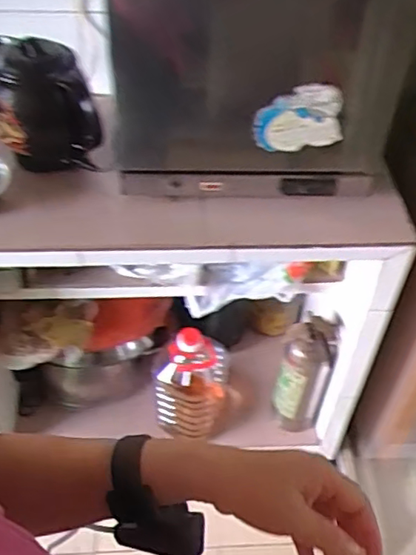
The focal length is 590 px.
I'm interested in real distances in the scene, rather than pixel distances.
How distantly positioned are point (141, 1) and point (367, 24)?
16.31 inches

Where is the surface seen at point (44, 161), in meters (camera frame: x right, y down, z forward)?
(-0.275, -0.194, 0.977)

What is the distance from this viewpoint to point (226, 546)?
1385 mm

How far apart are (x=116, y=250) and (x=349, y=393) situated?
0.666 meters

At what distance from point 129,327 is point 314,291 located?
1.366ft

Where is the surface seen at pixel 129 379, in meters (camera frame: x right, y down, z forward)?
(-0.198, 0.254, 1.487)

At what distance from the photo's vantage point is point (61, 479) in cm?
44.3

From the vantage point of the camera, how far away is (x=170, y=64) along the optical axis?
1.264m

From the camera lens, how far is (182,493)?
443mm

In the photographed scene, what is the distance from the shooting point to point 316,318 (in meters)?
1.240

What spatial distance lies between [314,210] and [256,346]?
0.664 metres

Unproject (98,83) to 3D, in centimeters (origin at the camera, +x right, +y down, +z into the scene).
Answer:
(-21.3, -37.8, 112.8)

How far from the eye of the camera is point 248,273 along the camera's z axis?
3.649 ft

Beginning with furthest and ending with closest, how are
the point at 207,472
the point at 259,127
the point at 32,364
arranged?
the point at 32,364
the point at 259,127
the point at 207,472

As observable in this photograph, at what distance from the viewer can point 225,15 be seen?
3.669 feet

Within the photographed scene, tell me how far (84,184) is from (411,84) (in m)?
0.672

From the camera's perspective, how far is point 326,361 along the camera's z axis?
48.73 inches

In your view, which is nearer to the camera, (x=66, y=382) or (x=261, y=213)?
(x=261, y=213)

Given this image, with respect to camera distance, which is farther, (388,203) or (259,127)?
(388,203)

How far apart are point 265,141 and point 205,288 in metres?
0.358

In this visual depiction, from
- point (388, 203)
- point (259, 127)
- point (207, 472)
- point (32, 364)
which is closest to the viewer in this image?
point (207, 472)

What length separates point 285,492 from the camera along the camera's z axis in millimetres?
423
